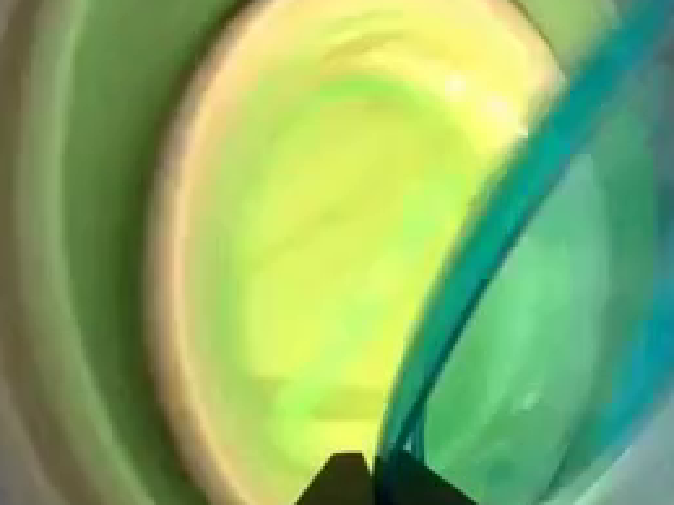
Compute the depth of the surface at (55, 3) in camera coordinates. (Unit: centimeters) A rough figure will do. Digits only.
19
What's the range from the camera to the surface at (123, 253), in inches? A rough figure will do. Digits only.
8
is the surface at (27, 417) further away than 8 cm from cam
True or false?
true
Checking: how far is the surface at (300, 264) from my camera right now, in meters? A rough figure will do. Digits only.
0.24
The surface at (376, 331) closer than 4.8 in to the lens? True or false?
false
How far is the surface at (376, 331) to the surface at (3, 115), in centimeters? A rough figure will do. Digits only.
13
